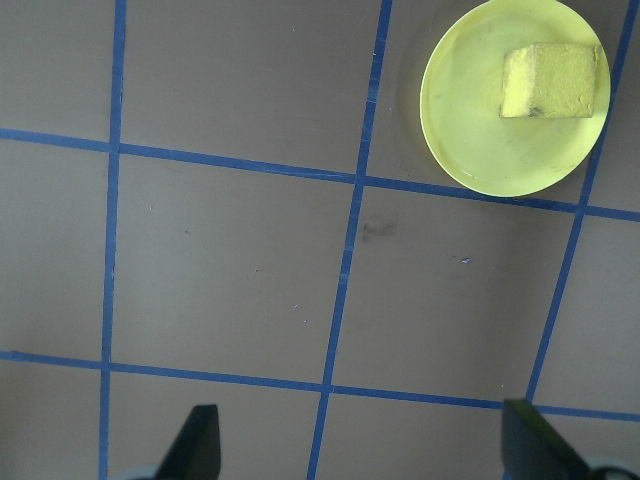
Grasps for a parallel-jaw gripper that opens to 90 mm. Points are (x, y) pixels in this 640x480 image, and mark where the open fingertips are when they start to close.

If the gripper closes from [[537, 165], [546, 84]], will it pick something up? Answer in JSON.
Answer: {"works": false, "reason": "finger_hits_object"}

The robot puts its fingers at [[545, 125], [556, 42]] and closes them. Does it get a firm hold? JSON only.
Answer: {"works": true}

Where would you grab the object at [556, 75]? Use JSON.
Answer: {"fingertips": [[521, 40], [562, 128]]}

